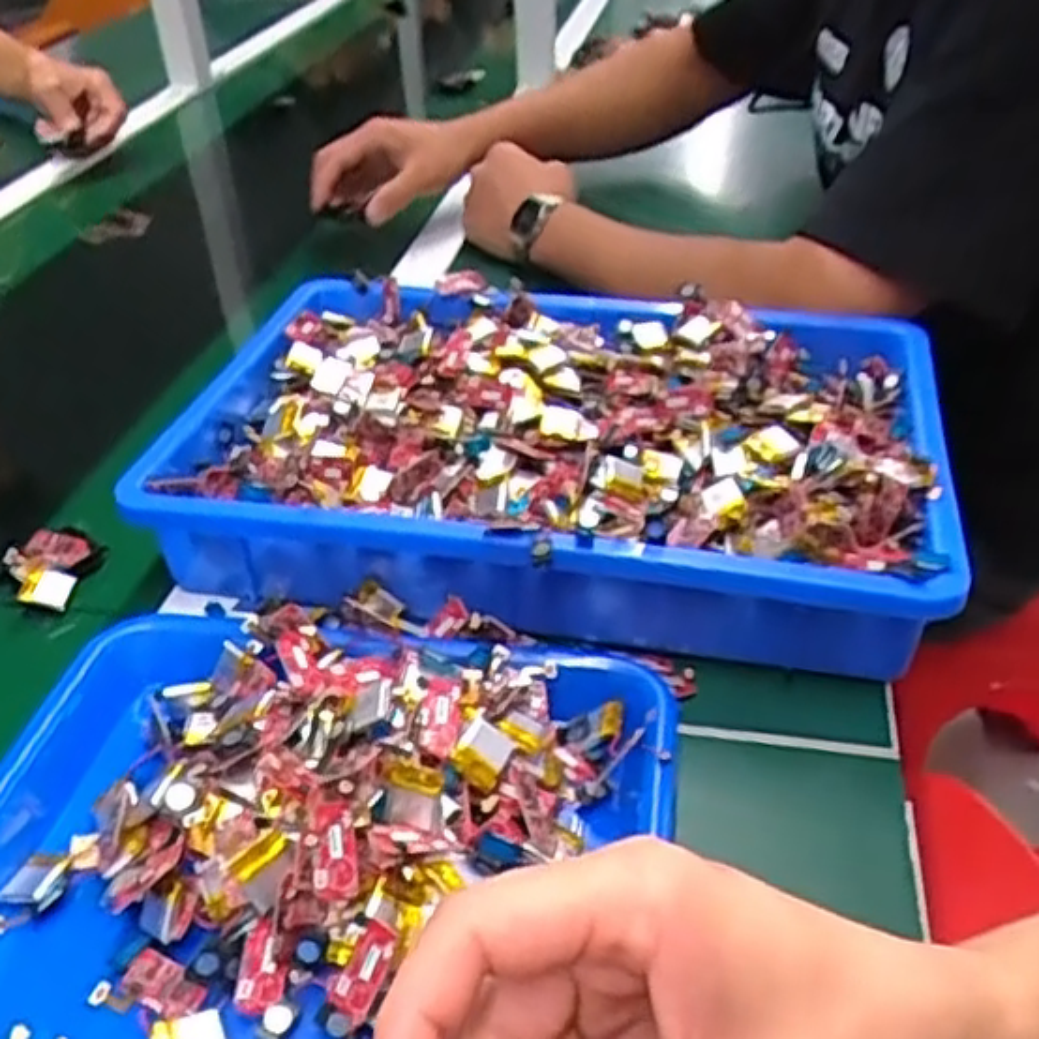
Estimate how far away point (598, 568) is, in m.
0.53
